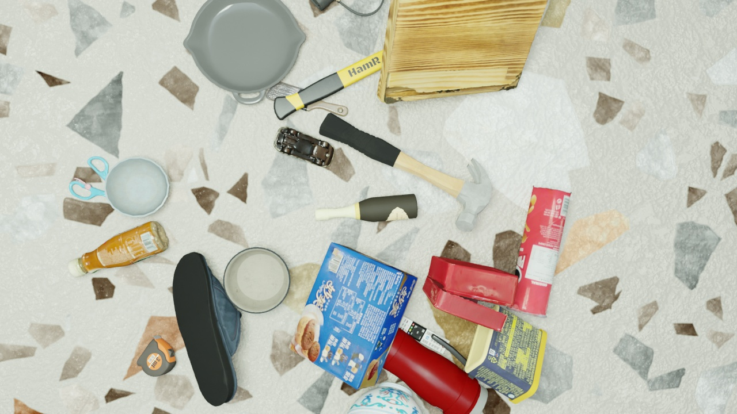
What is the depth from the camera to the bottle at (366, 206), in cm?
96.0
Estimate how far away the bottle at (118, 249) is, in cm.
93.0
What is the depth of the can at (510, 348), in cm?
93.5
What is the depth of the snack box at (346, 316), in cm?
91.5
